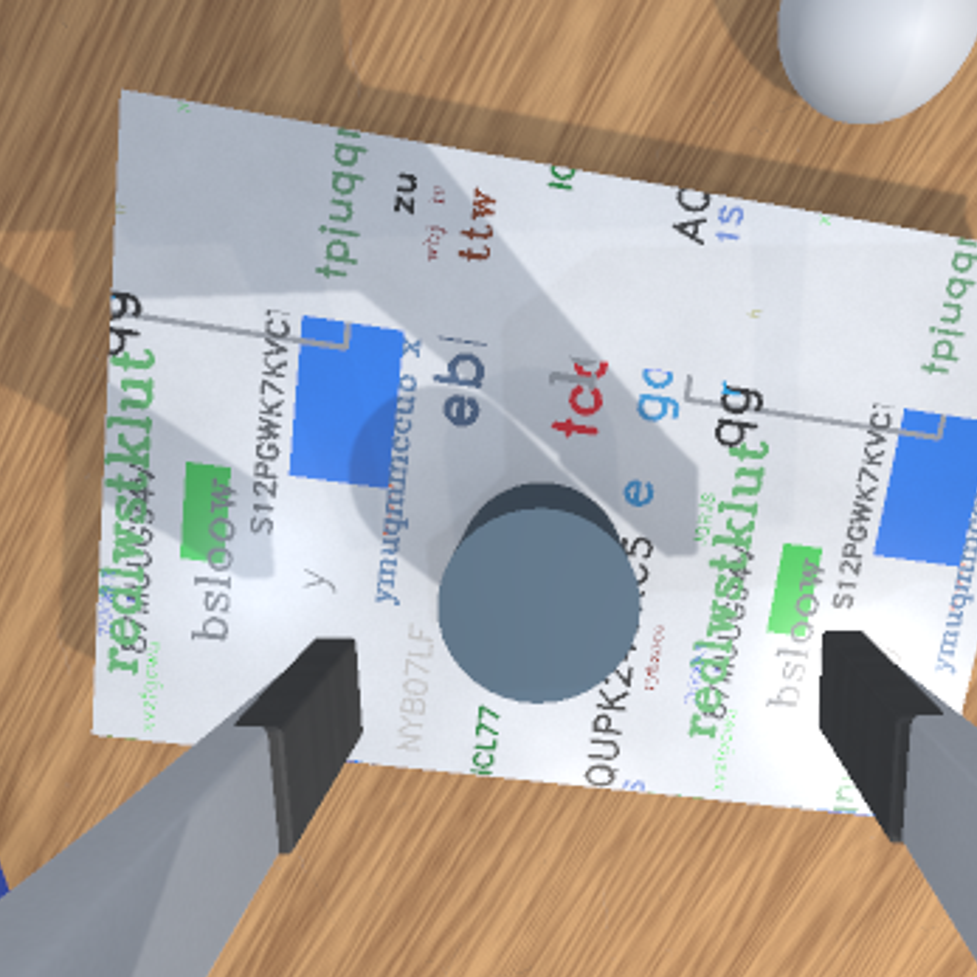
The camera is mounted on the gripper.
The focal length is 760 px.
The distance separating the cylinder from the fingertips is 1.9 cm.
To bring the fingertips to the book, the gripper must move 0.8 cm left, 6.0 cm up and 4.0 cm forward.
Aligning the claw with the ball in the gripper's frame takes 5.8 cm right and 12.0 cm up.
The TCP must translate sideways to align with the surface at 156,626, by 9.9 cm left.
